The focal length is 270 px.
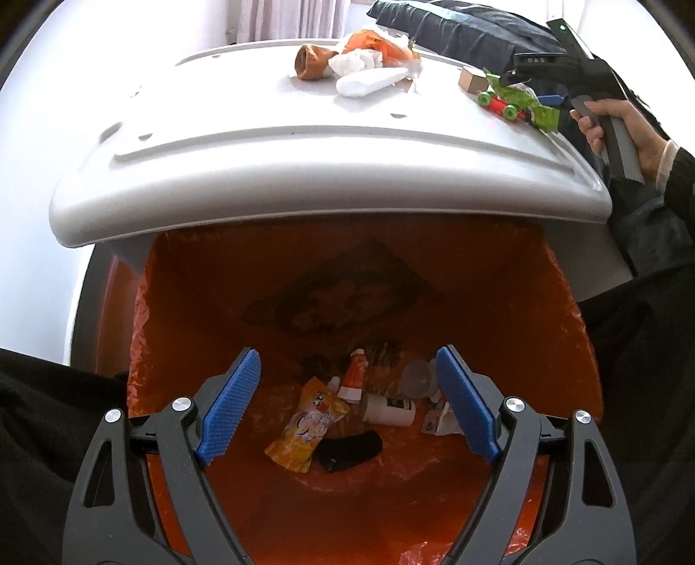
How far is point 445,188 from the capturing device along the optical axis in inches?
6.15

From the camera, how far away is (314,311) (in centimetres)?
28.1

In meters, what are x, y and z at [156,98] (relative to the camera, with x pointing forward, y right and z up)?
(0.199, -0.233, 0.224)

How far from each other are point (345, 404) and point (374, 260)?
0.260m

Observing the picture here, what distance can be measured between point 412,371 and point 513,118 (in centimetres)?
41.6

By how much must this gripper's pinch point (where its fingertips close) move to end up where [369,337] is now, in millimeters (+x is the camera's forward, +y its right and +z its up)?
(250, 30, -44)

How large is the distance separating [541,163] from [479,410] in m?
0.276

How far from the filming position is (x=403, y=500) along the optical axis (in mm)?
288

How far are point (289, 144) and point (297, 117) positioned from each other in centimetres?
4.1

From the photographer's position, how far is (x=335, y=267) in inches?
8.85

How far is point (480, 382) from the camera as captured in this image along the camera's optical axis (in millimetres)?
84

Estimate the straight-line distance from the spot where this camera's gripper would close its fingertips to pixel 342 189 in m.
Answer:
0.089

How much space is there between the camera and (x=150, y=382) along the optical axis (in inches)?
4.93

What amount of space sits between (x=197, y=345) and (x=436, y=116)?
30.0 cm

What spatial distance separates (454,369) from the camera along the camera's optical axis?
0.096 metres

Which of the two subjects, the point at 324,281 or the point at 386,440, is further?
the point at 386,440

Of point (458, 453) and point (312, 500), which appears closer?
point (312, 500)

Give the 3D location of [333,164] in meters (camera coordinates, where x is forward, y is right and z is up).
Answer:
(0.144, -0.009, 0.069)

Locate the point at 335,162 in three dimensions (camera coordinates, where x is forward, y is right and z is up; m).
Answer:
(0.145, -0.008, 0.070)

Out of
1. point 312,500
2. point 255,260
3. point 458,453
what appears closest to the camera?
point 255,260

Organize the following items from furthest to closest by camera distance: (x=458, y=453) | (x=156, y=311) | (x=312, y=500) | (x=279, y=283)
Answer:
1. (x=458, y=453)
2. (x=312, y=500)
3. (x=279, y=283)
4. (x=156, y=311)

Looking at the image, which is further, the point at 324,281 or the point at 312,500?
the point at 312,500

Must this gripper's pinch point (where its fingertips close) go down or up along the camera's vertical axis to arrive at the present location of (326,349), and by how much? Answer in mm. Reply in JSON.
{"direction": "down", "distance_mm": 63}

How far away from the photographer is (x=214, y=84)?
21.5 cm

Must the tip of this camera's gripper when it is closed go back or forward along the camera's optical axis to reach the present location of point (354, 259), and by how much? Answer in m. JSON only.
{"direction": "forward", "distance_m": 0.090}

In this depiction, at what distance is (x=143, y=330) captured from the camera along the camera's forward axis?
13.2cm

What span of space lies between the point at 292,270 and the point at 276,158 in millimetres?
97
